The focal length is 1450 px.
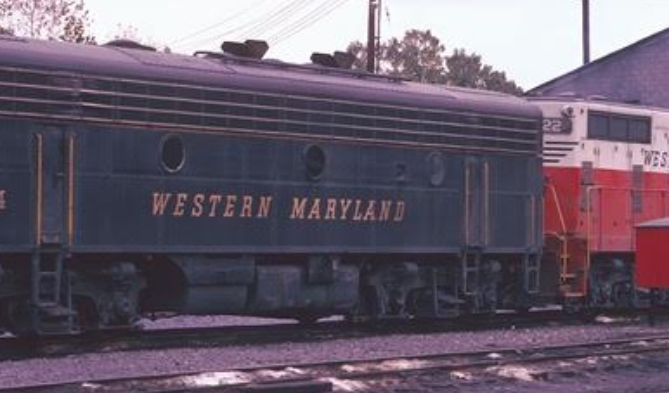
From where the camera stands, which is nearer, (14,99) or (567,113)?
(14,99)

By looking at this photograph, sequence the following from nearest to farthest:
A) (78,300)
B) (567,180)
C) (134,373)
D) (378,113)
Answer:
(134,373) < (78,300) < (378,113) < (567,180)

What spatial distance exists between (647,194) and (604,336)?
21.1 feet

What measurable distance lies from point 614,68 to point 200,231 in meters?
35.7

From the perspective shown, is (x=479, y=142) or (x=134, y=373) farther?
(x=479, y=142)

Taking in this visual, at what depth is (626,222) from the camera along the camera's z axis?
27.3 m

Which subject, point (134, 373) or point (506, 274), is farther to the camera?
point (506, 274)

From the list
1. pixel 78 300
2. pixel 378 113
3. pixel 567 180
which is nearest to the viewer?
pixel 78 300

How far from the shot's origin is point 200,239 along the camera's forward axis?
19484mm

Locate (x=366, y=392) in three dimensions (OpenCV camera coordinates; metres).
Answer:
(0.33, 2.04, 15.19)

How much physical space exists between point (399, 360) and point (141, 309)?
4139 millimetres

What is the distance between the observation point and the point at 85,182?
59.5ft

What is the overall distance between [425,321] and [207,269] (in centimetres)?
540

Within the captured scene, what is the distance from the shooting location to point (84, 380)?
47.9 feet

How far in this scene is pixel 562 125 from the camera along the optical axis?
26.5 meters

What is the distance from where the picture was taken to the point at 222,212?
19.8 m

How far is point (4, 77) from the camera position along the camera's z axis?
17.3 m

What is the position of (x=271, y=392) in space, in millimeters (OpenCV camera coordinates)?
(-630, 1945, 14468)

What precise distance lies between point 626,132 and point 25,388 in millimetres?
16532

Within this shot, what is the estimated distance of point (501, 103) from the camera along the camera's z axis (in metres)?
24.8

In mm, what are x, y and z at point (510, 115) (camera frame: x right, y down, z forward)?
(3007, -1394, 24743)

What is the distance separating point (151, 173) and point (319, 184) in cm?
321

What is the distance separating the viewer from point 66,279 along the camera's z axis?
18020 millimetres
